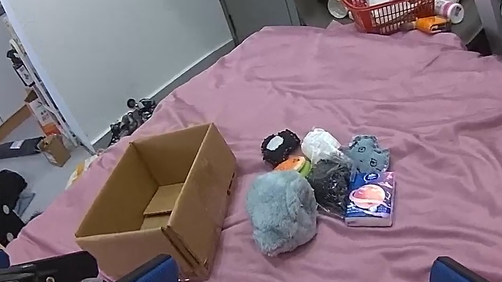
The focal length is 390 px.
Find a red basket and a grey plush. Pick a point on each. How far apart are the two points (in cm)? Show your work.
Red basket: pixel (383, 19), depth ≈ 77.9 cm
Grey plush: pixel (281, 198), depth ≈ 39.9 cm
Gap across the image ≈ 38.9 cm
Depth gap = 77.9 − 39.9 = 38.0 cm
Straight-line distance = √(gap across the image² + depth gap²) = √(38.9² + 38.0²) = 54.4 cm
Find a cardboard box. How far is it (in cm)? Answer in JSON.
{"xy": [164, 198], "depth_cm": 57.1}
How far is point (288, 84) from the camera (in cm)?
70.1
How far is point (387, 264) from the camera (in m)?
0.388
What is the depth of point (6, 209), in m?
1.180
